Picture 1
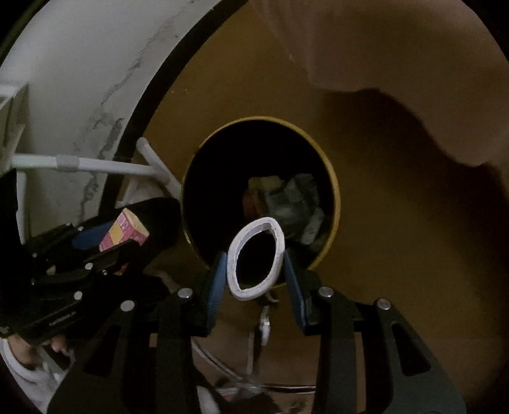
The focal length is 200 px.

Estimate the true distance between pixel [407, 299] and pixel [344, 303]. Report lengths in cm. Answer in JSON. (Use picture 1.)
{"result_cm": 34.9}
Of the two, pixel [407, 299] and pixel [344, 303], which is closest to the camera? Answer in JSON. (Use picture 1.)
{"result": "pixel [344, 303]"}
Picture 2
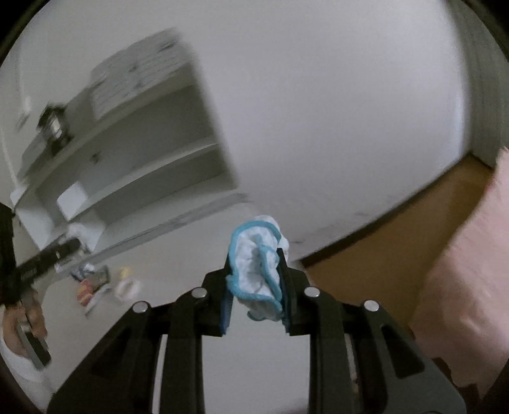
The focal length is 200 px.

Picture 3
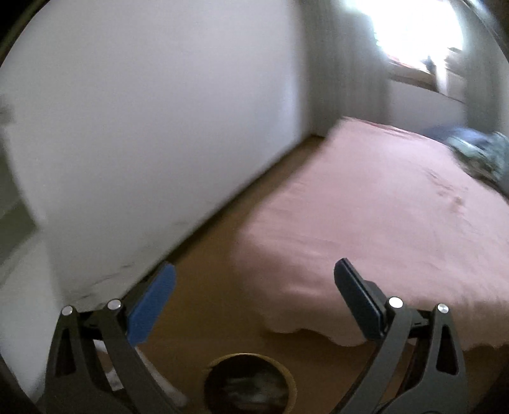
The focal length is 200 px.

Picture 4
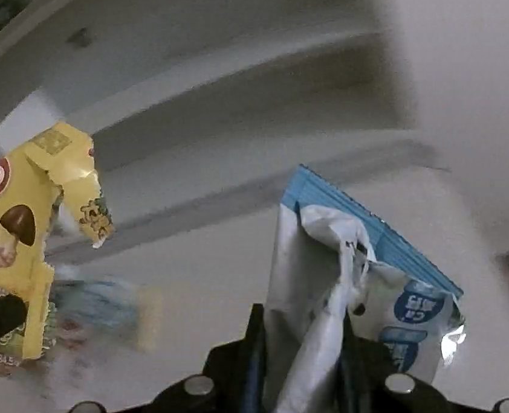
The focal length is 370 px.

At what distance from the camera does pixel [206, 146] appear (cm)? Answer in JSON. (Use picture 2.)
{"result_cm": 40.8}
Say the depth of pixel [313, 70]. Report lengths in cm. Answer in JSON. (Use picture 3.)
{"result_cm": 188.8}
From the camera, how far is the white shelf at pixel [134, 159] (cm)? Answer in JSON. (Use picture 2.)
{"result_cm": 49.3}
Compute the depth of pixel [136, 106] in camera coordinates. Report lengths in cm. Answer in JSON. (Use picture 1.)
{"result_cm": 63.6}
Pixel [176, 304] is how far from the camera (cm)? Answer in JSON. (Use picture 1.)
{"result_cm": 6.6}
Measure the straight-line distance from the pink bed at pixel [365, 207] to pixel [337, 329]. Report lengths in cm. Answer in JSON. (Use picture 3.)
{"result_cm": 38.0}
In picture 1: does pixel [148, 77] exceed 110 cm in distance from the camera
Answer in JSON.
{"result": false}
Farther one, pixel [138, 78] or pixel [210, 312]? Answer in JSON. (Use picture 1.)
{"result": "pixel [138, 78]"}
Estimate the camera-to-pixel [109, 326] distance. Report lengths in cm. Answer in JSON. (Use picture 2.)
{"result_cm": 20.8}
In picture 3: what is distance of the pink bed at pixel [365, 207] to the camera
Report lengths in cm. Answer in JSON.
{"result_cm": 56.1}
